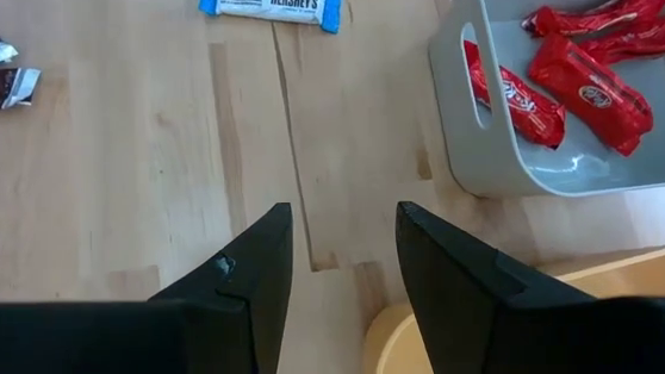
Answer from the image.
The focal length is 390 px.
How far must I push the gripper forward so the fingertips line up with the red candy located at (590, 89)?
15.2 centimeters.
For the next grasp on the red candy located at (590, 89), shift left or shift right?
Right.
